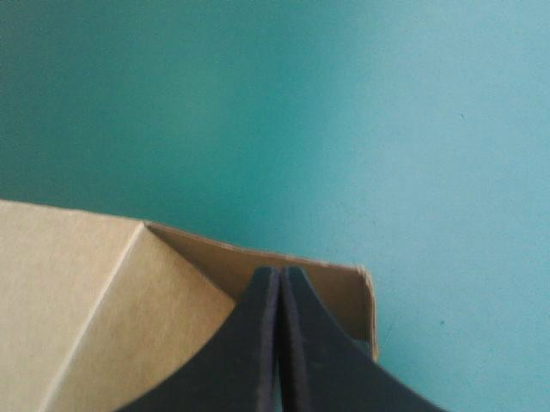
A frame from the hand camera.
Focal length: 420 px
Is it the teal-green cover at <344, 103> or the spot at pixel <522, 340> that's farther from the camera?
the teal-green cover at <344, 103>

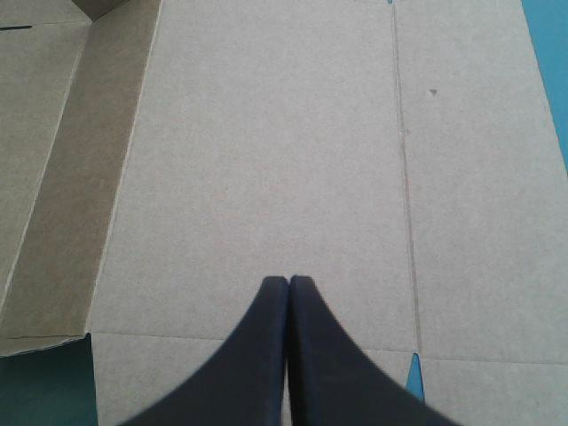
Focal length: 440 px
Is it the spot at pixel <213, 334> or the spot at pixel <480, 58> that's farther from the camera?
the spot at pixel <480, 58>

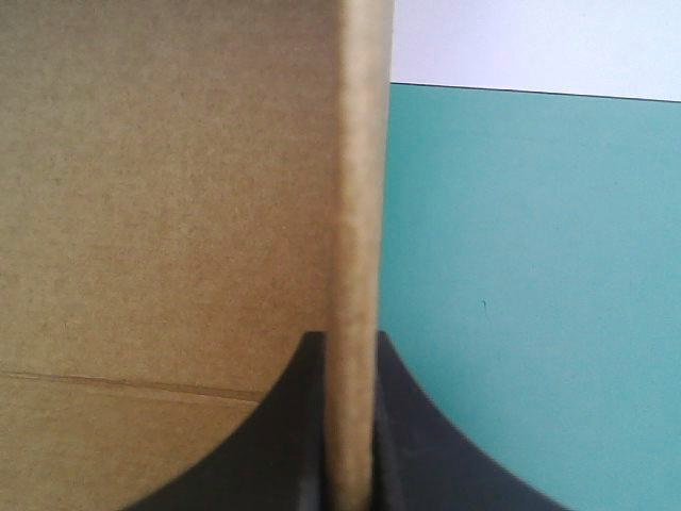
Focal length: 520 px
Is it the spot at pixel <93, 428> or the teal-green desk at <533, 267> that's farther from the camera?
the teal-green desk at <533, 267>

